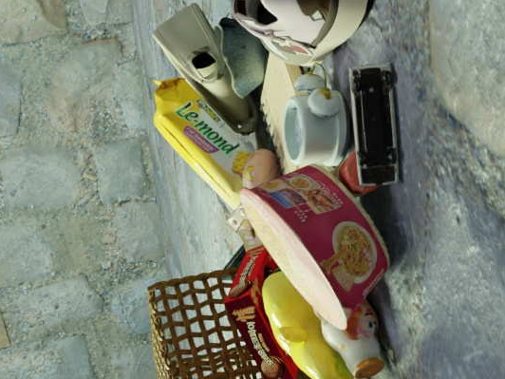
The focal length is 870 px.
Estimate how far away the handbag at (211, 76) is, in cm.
129.2
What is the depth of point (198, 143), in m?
1.298
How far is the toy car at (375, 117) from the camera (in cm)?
80.6
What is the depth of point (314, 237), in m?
0.856
